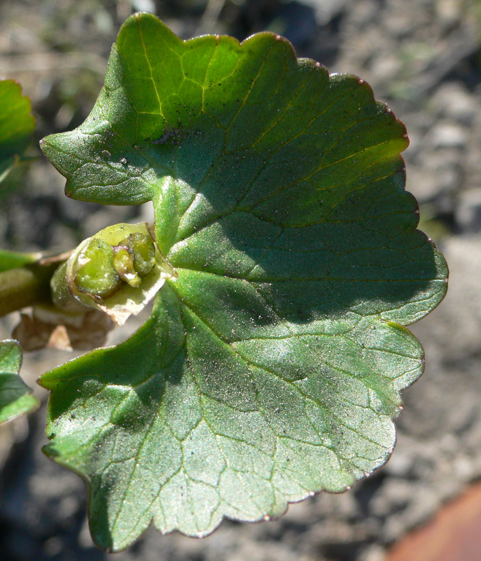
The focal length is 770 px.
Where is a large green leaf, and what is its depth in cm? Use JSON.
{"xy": [245, 285], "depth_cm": 5.9}
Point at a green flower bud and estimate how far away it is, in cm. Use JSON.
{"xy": [112, 272], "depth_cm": 5.7}
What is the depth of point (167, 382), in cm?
5.8
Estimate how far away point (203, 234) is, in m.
0.059
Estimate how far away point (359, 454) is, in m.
0.057
